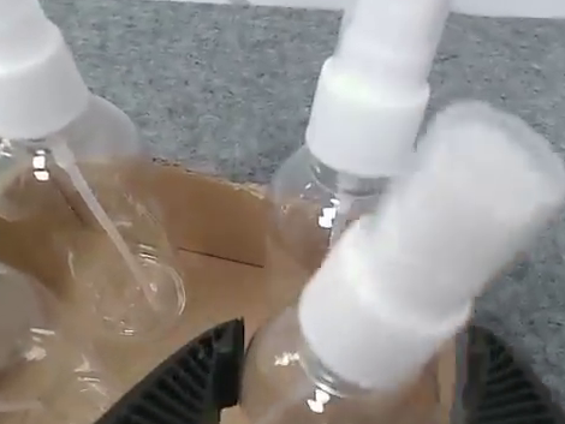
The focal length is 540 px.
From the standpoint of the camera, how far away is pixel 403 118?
0.450 feet

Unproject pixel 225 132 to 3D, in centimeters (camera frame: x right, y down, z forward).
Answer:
(-3.3, -4.5, 31.4)

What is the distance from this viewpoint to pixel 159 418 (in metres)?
0.097

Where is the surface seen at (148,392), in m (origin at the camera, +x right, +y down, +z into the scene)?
(-0.025, 0.034, 0.102)

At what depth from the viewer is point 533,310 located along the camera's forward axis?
25.0 centimetres

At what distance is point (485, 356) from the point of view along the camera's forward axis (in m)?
0.103

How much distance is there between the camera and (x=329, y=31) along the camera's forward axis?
37.2cm

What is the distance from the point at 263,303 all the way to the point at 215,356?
0.446 ft

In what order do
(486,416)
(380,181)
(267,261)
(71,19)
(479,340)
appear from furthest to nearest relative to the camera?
(71,19) → (267,261) → (380,181) → (479,340) → (486,416)

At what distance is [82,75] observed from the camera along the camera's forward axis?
340 mm

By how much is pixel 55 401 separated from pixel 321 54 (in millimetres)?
254

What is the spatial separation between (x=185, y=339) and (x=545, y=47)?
30.5cm

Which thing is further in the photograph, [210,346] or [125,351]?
[125,351]

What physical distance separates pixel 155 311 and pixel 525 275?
0.581 ft

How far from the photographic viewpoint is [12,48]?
0.131m

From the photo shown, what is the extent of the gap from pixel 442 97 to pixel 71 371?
0.839 ft

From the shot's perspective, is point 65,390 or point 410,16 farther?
point 65,390

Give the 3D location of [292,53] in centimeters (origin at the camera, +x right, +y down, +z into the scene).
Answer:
(0.7, -10.3, 35.7)

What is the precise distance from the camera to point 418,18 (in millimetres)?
127

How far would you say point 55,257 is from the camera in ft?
0.755

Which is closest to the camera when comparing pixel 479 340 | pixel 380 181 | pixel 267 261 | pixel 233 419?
pixel 479 340

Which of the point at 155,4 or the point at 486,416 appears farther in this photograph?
the point at 155,4

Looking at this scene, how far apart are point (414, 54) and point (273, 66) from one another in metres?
0.229
